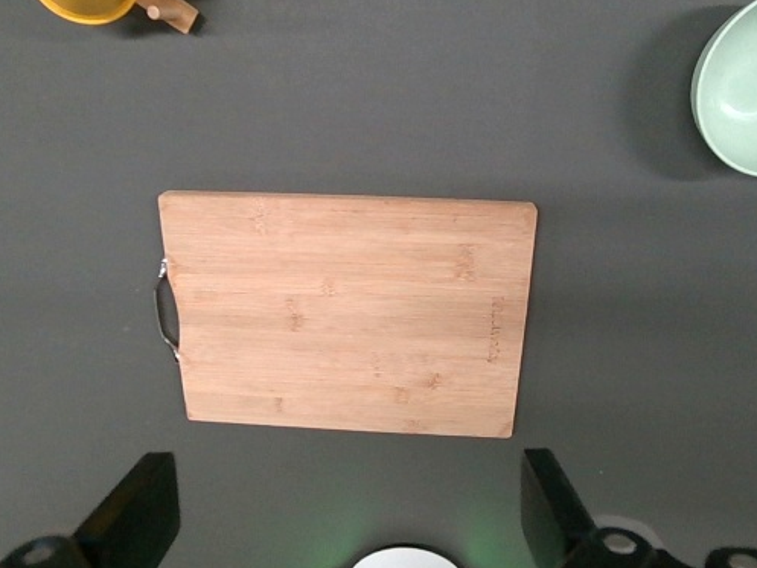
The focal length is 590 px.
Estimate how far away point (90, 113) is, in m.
0.510
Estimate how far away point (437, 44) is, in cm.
47.2
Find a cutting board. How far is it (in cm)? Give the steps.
Pixel: (364, 312)
Edges: (178, 307), (525, 320)
Size in pixels = √((525 - 178)² + (320 - 307)²) = 347 px
Real size ≈ 32.5 cm
Depth = focal length · real size / size in pixels = 590 · 32.5 / 347 = 55.3 cm
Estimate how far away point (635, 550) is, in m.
0.103
